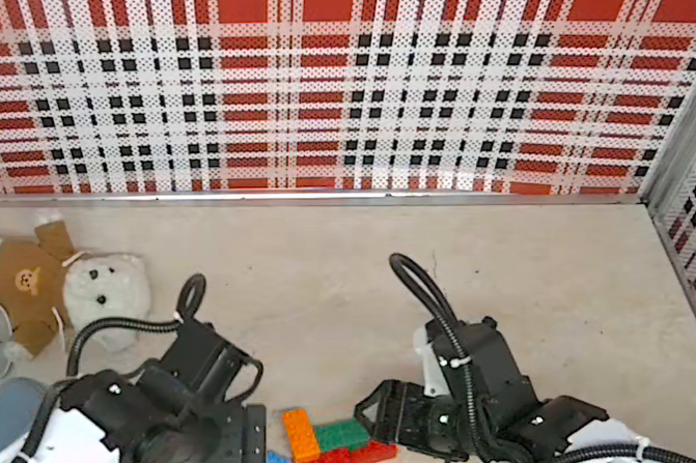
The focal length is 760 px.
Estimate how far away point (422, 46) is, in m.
1.074
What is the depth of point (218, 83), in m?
1.127
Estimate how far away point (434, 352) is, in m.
0.703
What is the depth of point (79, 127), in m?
1.179
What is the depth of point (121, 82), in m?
1.115
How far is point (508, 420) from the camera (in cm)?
67.5
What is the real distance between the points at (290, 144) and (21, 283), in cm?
47.7
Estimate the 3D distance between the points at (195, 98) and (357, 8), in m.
0.276
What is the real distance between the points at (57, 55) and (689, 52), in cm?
88.9
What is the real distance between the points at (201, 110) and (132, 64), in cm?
12.8
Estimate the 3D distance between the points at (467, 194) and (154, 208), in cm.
53.4
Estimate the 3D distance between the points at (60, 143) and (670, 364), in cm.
95.6
